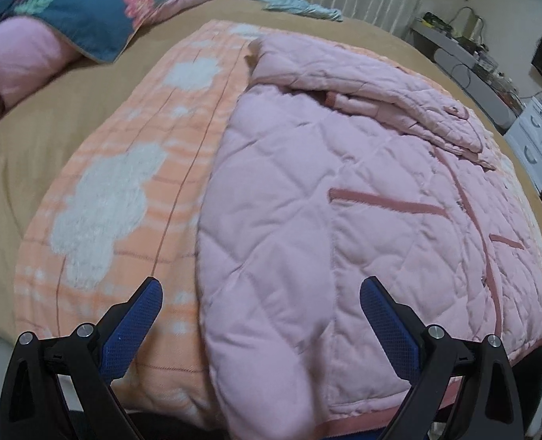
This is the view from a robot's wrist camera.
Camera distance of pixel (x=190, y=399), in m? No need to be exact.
It's roughly 0.12 metres from the lens.
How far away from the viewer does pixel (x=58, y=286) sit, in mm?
Maybe 127 millimetres.
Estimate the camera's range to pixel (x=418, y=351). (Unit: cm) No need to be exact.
It's 6 centimetres away.
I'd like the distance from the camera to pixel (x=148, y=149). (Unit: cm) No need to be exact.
22 centimetres or so.
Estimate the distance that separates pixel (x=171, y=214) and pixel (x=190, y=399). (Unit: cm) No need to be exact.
Straight line: 14 centimetres.
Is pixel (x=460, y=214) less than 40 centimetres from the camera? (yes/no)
yes
